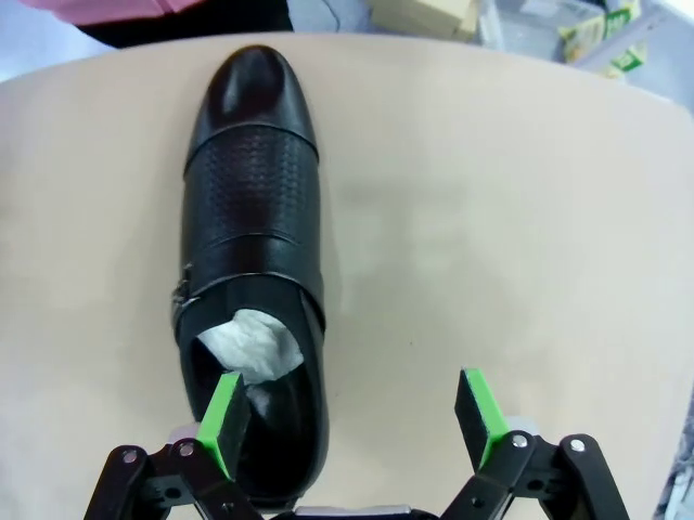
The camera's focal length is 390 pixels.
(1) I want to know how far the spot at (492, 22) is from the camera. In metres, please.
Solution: The depth is 1.018 metres.
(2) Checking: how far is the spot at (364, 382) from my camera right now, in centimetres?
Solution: Depth: 26.2 centimetres.
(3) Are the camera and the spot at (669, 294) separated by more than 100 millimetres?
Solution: yes
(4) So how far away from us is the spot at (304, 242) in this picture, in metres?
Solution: I'd estimate 0.192 metres.
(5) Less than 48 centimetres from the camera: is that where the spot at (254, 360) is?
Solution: yes
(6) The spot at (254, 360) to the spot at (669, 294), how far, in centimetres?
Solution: 36.0 centimetres or so.
